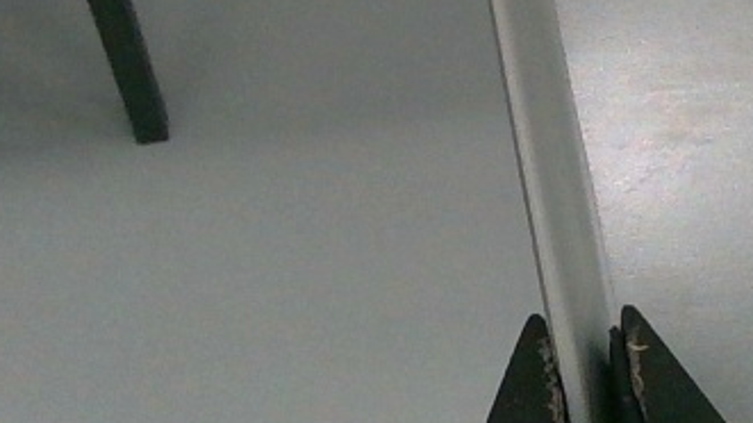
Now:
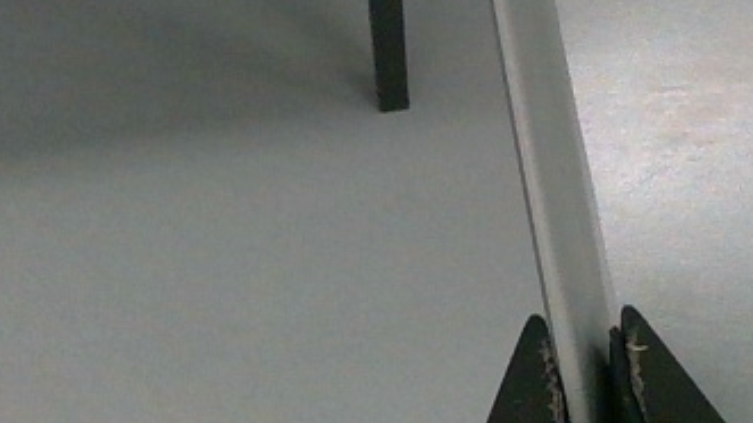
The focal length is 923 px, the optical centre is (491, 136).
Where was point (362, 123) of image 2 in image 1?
[120, 157]
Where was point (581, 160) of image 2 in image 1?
moved
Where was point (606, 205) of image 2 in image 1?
moved
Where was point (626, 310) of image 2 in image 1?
on the gripper
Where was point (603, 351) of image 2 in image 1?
on the gripper
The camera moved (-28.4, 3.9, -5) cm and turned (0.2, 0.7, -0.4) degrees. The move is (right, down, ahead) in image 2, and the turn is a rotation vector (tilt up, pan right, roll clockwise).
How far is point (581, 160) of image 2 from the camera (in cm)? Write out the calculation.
In image 1: it moved, so can't triangulate
Depth by eye ≈ 10.4 cm
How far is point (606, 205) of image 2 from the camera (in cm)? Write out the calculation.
In image 1: it moved, so can't triangulate
Depth by eye ≈ 10.4 cm
